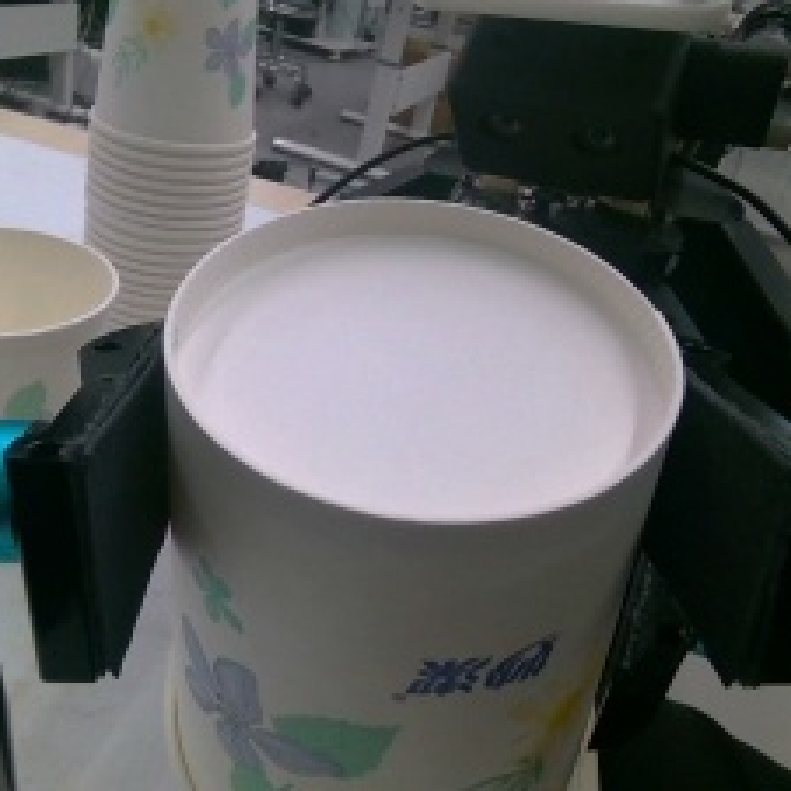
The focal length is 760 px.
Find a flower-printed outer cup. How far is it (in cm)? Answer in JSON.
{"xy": [173, 92], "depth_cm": 29.5}
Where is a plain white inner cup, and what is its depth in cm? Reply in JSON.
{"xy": [425, 362], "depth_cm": 7.5}
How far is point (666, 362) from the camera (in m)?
0.074
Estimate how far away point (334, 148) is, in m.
2.921
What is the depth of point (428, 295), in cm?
8.2
